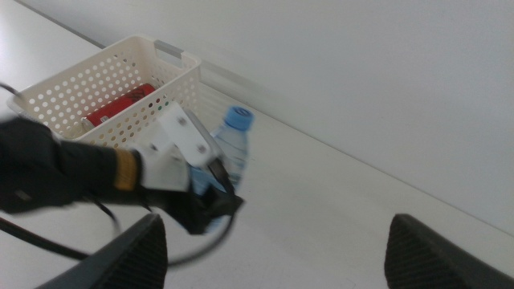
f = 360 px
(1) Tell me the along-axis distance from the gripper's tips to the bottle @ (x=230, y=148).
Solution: 28.4cm.
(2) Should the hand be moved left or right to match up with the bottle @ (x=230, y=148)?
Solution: Left.
